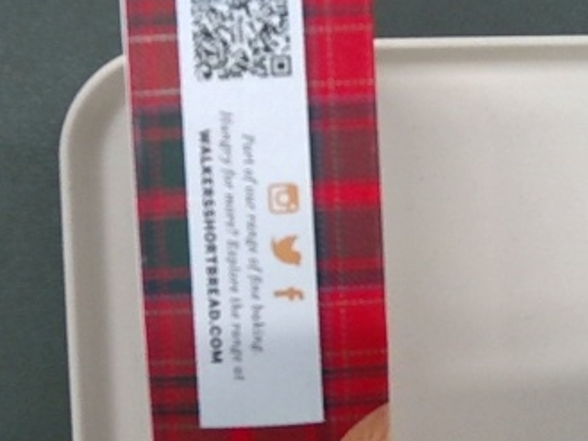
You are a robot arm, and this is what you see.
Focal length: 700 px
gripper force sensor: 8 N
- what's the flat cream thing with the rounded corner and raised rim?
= It's a tray.
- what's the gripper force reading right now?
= The gripper force sensor reads 8 N.
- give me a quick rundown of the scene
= A red tartan Walkers shortbread package is in front of a cream tray with rounded corners, on a dark surface. Its white label has a QR code, orange social media icons and a web address. A bit of what looks like a fingertip shows at the bottom edge.
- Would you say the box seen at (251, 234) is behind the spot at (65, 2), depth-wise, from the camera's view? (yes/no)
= no
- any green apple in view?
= No, there's no green apple in view.
